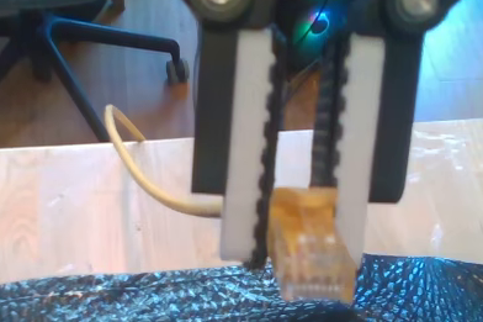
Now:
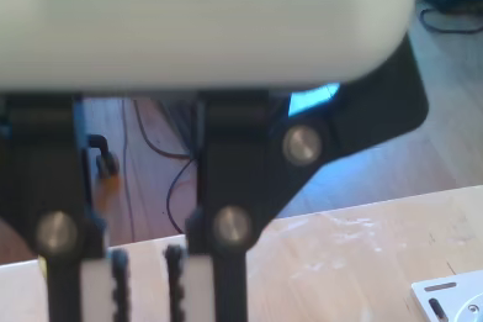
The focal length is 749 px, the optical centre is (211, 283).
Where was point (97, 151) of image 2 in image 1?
[168, 56]
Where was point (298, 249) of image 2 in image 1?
hidden
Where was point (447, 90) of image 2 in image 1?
out of view
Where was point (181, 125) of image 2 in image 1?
hidden
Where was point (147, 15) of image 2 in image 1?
out of view
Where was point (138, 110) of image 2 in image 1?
hidden
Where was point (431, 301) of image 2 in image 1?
out of view
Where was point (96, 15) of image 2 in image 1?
out of view
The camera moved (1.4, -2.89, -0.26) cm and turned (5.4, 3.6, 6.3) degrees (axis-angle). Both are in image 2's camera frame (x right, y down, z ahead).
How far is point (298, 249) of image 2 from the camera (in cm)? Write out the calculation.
In image 1: hidden, so can't triangulate
Estimated depth ≈ 69.4 cm
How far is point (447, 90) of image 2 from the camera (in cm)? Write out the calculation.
In image 1: out of view, so can't triangulate
Estimated depth ≈ 209.0 cm
